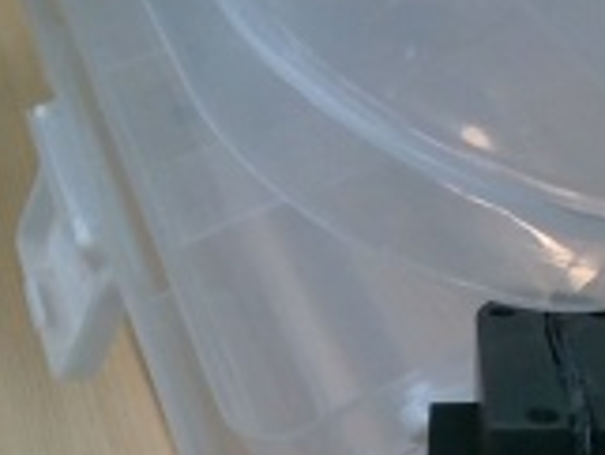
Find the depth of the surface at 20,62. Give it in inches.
18.3 in, roughly.
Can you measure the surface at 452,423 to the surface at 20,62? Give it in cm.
Just about 41.7 cm.
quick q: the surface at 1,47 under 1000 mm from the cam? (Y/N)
Y
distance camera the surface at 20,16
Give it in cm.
Maybe 49.2 cm.
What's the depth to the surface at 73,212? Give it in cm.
Estimated at 24.1 cm.
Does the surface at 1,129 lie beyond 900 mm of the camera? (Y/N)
N
